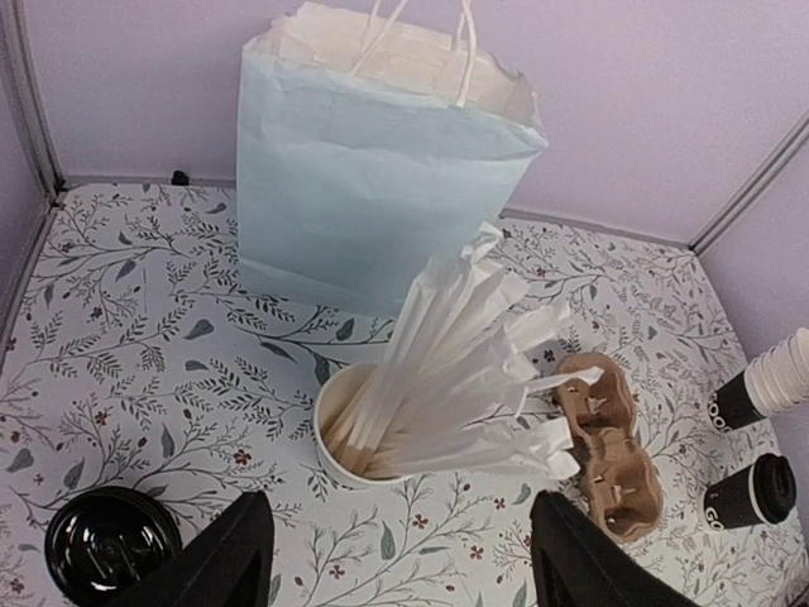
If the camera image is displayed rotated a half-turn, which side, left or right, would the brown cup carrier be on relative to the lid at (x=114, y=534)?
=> left
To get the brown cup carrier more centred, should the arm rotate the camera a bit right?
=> yes
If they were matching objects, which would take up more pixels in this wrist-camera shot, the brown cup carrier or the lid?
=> the lid
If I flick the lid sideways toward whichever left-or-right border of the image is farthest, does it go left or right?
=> right
